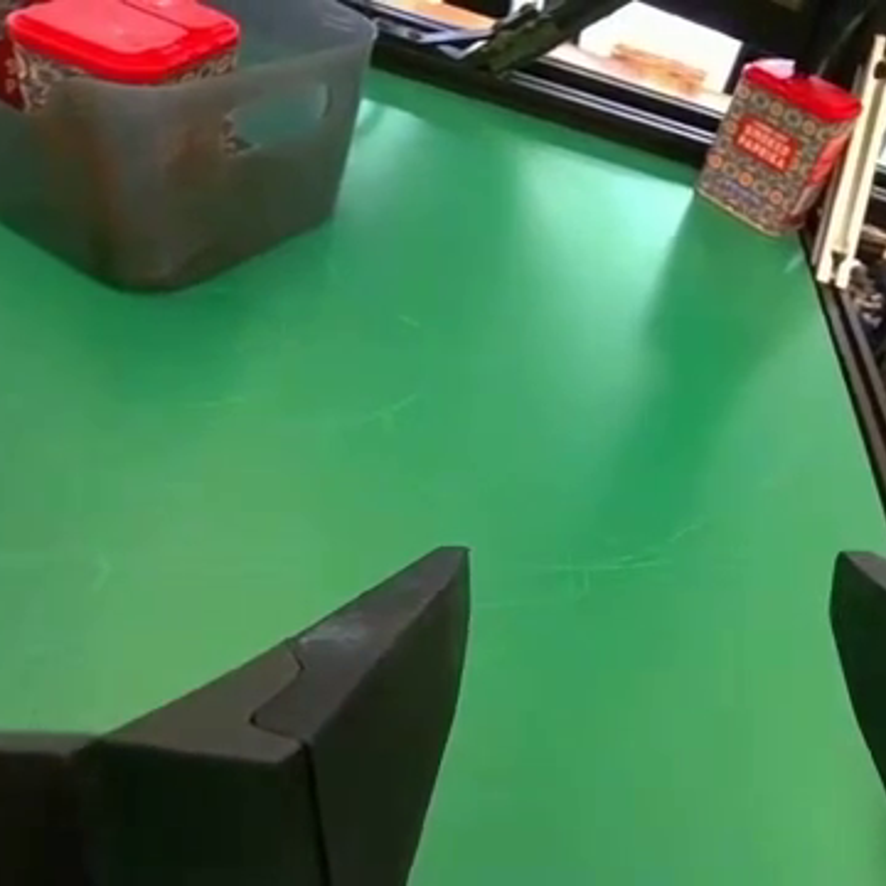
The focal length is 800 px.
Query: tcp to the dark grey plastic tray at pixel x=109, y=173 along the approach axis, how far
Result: Approx. 175 millimetres.
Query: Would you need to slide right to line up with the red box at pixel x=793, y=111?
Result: yes
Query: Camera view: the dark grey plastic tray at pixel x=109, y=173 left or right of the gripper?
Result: For the dark grey plastic tray at pixel x=109, y=173, it's left.
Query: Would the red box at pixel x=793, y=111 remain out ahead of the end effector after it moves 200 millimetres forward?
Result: yes
